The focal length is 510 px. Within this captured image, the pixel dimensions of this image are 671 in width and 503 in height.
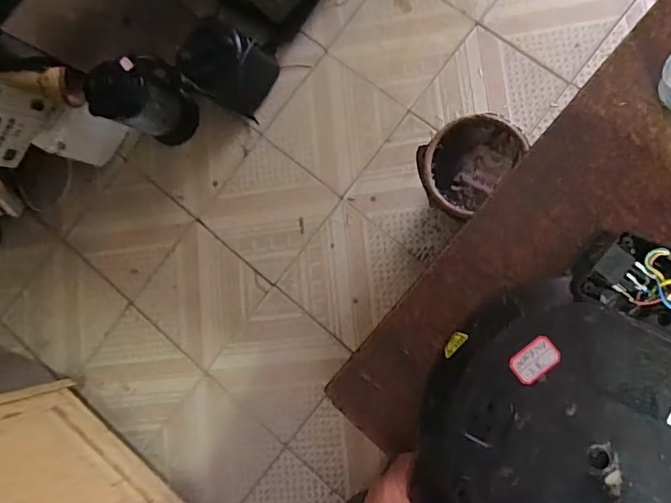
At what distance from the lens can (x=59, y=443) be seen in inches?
45.97

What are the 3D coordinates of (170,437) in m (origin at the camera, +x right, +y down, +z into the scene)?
(-0.382, 0.442, 1.306)

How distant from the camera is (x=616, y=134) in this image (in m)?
0.445

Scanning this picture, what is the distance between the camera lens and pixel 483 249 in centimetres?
47.8

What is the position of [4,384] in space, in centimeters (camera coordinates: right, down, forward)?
(-73.0, 29.6, 127.8)

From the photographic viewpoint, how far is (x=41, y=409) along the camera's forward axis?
3.956 feet

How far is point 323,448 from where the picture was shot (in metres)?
1.246

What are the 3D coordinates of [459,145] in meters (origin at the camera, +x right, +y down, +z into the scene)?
(0.272, -0.232, 1.060)

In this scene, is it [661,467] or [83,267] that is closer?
[661,467]

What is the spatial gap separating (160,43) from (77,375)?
0.804 meters

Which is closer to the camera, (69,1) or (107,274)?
(69,1)

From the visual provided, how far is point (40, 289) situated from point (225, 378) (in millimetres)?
493

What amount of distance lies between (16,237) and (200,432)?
2.056ft

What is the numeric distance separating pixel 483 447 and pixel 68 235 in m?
1.210

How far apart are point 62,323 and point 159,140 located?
0.492 m

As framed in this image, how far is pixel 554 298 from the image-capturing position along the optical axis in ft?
1.259

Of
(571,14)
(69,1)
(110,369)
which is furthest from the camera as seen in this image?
(110,369)

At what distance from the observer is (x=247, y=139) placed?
4.321ft

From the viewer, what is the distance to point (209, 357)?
1.300 meters

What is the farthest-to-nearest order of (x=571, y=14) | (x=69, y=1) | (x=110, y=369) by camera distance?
(x=110, y=369), (x=571, y=14), (x=69, y=1)

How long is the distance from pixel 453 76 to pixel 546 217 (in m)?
0.867

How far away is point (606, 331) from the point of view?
36.9 centimetres

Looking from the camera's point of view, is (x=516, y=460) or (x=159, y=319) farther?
(x=159, y=319)
